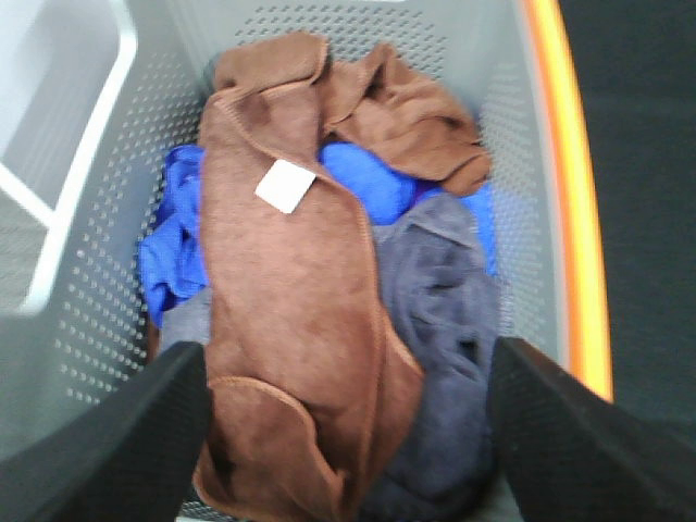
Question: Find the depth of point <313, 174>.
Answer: Approx. 351 mm

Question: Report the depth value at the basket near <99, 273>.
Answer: Approx. 324 mm

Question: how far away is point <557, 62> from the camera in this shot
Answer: Approx. 288 mm

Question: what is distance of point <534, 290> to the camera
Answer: Approx. 290 mm

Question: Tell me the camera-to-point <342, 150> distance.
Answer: Approx. 431 mm

